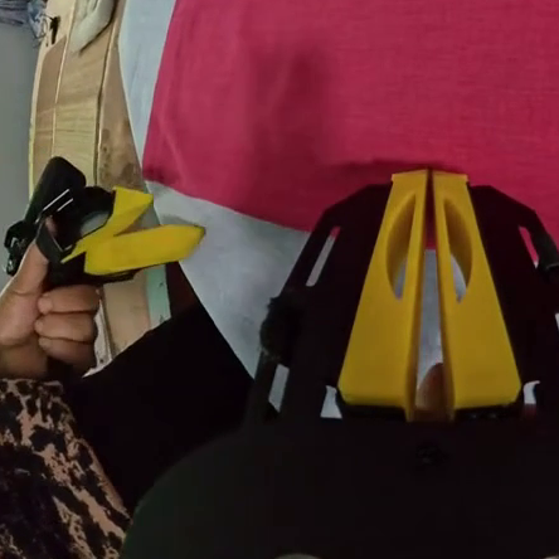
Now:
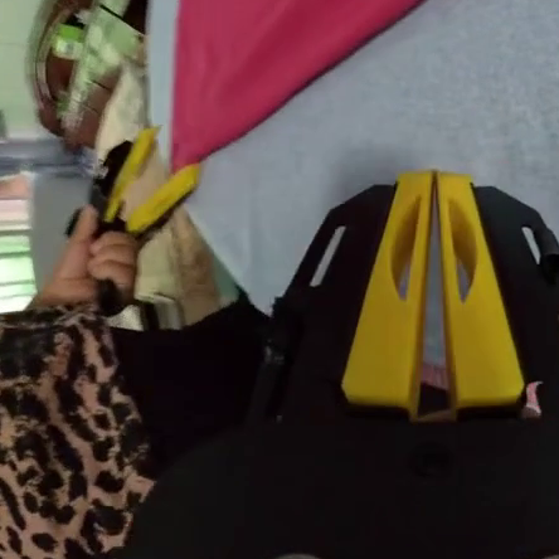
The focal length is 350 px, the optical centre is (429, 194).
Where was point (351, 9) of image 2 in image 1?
out of view
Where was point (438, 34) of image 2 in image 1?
out of view
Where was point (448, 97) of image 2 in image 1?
out of view
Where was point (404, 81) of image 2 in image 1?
out of view
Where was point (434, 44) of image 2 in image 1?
out of view
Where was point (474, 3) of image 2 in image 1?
out of view
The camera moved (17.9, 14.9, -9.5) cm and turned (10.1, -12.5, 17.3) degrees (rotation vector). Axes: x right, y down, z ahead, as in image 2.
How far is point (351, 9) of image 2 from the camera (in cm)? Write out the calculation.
Same point in image 1: out of view, so can't triangulate
Estimated depth ≈ 26.0 cm
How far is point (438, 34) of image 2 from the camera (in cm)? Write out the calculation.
Same point in image 1: out of view, so can't triangulate
Estimated depth ≈ 22.7 cm
